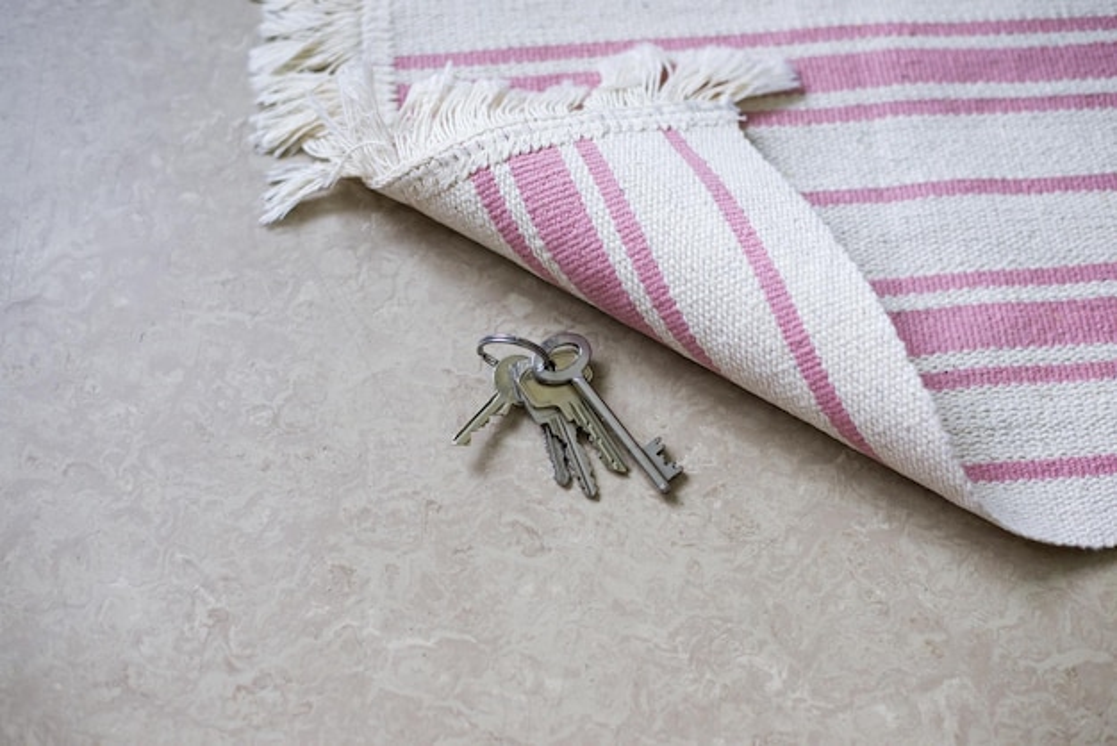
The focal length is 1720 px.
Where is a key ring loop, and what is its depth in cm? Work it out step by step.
Position in the image: (516, 343)
Edges: (477, 343), (550, 356)
Apparent size = sqrt((550 - 477)^2 + (356 - 343)^2) = 74 px
Actual size: about 3.0 cm
Distance from the camera = focal length * actual size / apparent size = 1720 * 3.0 / 74 = 69.7 cm
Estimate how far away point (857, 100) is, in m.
0.764
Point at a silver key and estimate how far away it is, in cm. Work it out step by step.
Position in the image: (602, 409)
Edges: (546, 339), (670, 489)
Apparent size = sqrt((670 - 546)^2 + (489 - 339)^2) = 195 px
Actual size: about 7.8 cm
Distance from the camera = focal length * actual size / apparent size = 1720 * 7.8 / 195 = 68.8 cm
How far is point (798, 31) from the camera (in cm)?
78.3
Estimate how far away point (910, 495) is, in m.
0.692
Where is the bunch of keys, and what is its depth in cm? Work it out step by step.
Position in the image: (564, 411)
Edges: (479, 343), (668, 491)
Apparent size = sqrt((668 - 479)^2 + (491 - 343)^2) = 240 px
Actual size: about 9.8 cm
Distance from the camera = focal length * actual size / apparent size = 1720 * 9.8 / 240 = 70.2 cm
